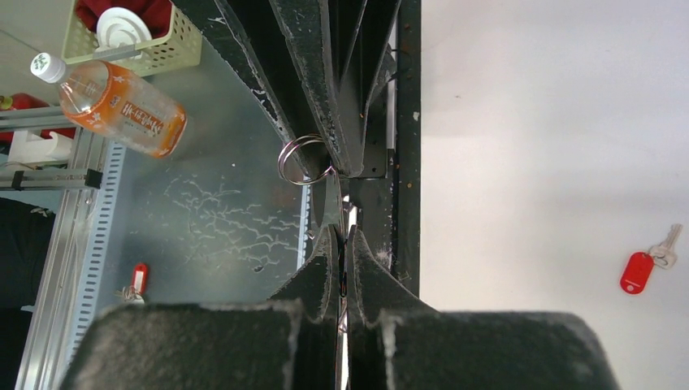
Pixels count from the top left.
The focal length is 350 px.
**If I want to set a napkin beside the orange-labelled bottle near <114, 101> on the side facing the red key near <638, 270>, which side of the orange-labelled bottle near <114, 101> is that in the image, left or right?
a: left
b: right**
b: right

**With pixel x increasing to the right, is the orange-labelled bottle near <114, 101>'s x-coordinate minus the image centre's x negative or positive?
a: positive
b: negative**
b: negative

